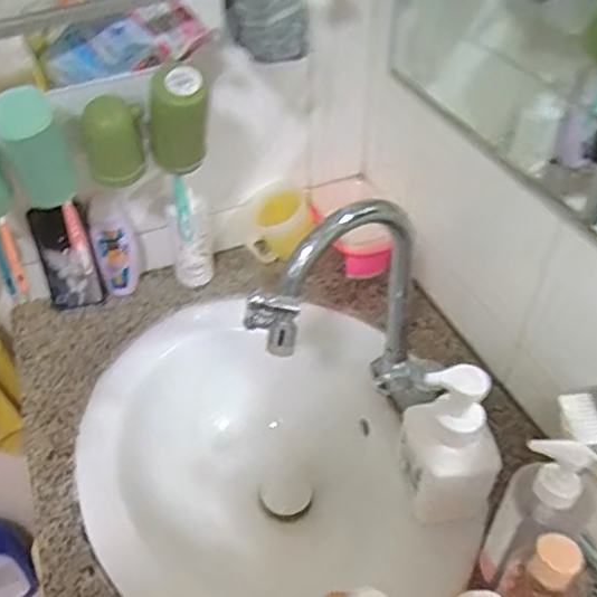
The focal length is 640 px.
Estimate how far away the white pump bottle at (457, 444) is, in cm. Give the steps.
Opposite edges: (440, 370), (459, 519)
Actual span ≈ 14.5 cm
Apparent span = √((459 − 440)² + (519 − 370)²) = 150 px
Depth = focal length × actual span ÷ apparent span = 640 × 14.5 ÷ 150 = 61.9 cm
